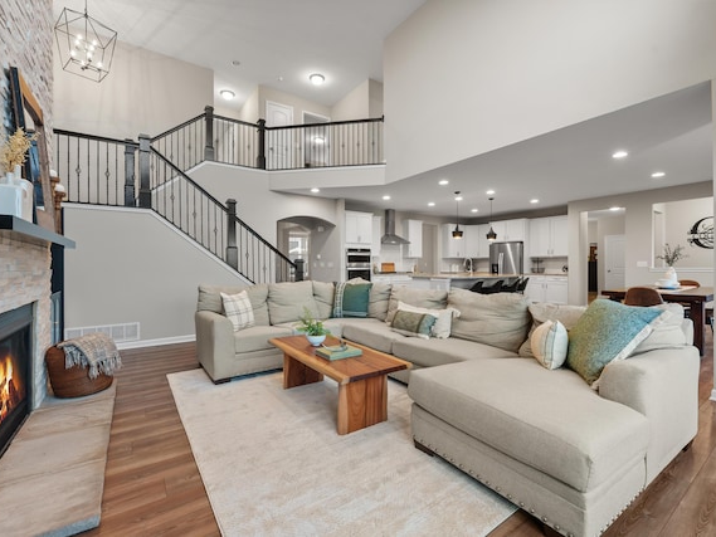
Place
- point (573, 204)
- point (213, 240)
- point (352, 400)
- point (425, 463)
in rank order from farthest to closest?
point (573, 204), point (213, 240), point (352, 400), point (425, 463)

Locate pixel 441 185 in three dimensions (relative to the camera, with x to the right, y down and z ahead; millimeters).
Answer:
(1515, -1532, 6311)

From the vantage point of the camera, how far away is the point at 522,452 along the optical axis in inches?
58.7

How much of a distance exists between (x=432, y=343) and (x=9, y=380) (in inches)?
120

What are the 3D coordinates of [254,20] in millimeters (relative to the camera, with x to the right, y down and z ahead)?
(-1809, -4314, 5834)

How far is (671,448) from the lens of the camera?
1887mm

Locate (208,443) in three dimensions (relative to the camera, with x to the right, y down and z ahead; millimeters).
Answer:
(-980, 1139, 2174)

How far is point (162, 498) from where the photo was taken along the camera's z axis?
1.65 m

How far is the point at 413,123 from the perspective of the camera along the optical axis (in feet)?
18.1

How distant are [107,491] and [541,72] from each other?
5191mm

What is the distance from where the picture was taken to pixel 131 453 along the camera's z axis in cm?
205

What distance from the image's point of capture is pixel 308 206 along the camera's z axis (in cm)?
732

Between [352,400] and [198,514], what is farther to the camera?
[352,400]

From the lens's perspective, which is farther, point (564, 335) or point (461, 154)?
point (461, 154)

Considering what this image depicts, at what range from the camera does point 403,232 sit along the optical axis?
957 centimetres

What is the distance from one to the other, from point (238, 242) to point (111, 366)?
12.3 feet

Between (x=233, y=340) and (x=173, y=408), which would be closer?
(x=173, y=408)

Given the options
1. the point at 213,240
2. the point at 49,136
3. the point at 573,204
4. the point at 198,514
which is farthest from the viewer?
the point at 573,204

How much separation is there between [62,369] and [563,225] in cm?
984

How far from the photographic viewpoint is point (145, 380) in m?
3.32

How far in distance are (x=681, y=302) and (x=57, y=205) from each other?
7454mm

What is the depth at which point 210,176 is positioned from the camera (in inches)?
237

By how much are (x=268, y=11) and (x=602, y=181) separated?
6.50 m
